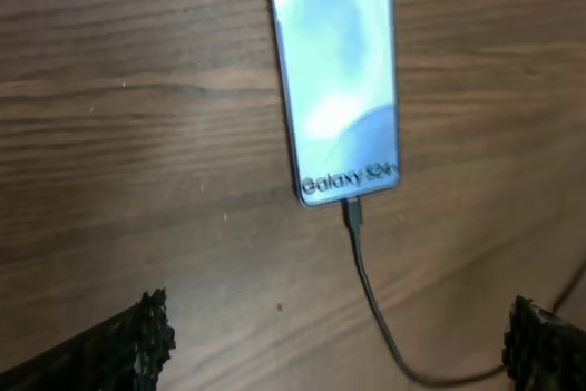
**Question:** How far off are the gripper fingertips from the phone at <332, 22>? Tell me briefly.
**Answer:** From the fingertips, the distance to the phone at <332, 22> comes to 6.8 inches.

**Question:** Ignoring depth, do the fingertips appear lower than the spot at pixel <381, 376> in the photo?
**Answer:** No.

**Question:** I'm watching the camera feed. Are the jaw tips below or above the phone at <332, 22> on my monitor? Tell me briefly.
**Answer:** In the picture, the jaw tips are below the phone at <332, 22>.

